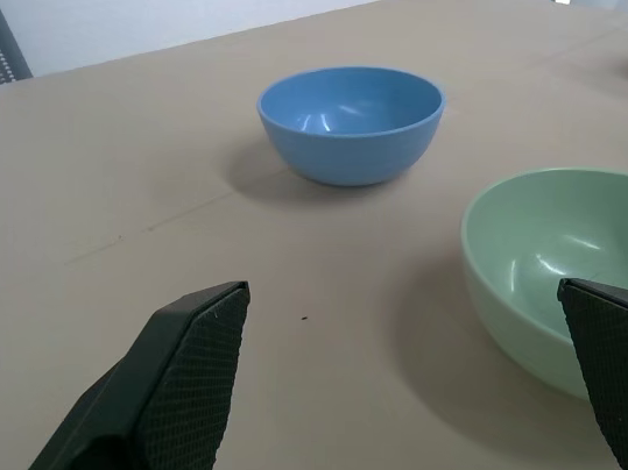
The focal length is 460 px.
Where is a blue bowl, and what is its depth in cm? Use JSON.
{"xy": [347, 126], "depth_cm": 38.2}
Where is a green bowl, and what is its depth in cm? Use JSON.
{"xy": [625, 230], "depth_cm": 24.6}
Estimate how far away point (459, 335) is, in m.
0.218
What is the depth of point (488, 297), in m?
0.180
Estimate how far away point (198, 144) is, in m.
0.389
